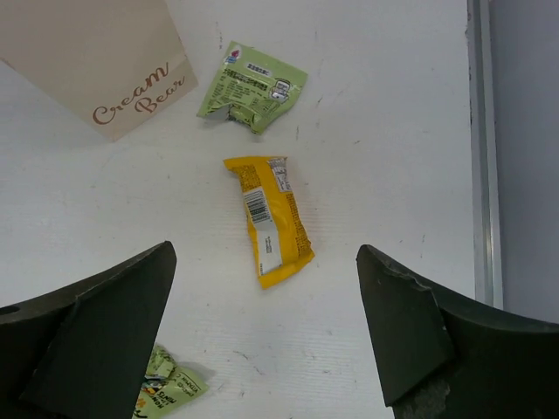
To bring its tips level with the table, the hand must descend 0.196 metres.
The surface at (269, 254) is 0.022 metres above the table.
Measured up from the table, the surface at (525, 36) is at 0.017 metres.
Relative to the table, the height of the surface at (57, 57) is 0.130 metres.
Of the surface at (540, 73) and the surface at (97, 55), the surface at (97, 55) is higher.
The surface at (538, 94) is 0.027 metres above the table.
